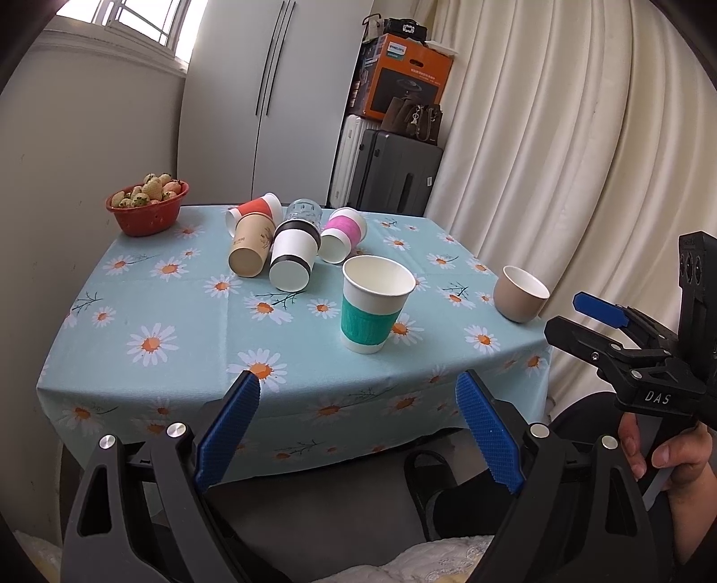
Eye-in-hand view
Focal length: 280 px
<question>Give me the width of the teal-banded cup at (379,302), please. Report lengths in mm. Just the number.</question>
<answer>60</answer>
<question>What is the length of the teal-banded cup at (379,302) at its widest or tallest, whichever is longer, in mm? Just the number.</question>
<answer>105</answer>
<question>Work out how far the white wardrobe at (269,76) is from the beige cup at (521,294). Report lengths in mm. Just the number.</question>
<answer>1643</answer>
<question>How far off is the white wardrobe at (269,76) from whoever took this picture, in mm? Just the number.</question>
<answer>1121</answer>
